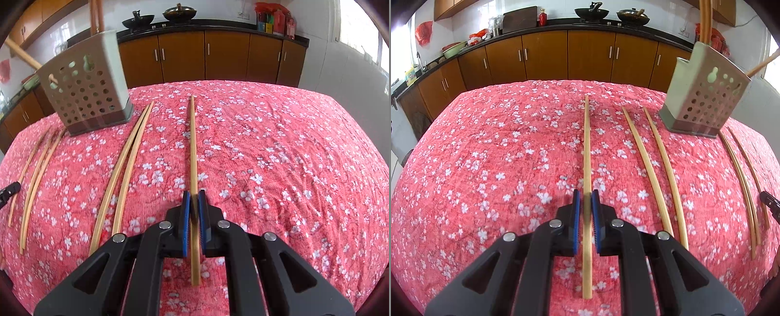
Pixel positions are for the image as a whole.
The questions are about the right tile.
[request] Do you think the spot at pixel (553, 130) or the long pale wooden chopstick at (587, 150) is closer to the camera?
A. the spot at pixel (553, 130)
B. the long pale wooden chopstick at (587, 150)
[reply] B
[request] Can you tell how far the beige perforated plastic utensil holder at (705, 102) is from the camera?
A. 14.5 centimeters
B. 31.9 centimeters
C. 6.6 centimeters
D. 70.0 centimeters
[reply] A
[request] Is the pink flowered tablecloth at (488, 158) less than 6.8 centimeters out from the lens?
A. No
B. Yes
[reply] A
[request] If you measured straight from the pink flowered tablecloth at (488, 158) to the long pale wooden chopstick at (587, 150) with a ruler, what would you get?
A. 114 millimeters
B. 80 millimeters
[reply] A
